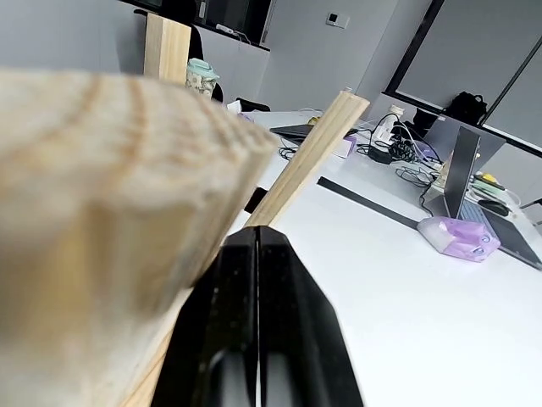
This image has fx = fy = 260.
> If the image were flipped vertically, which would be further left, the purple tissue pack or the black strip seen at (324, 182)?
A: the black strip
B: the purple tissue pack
A
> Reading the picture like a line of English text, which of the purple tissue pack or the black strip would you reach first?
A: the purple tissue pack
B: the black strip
B
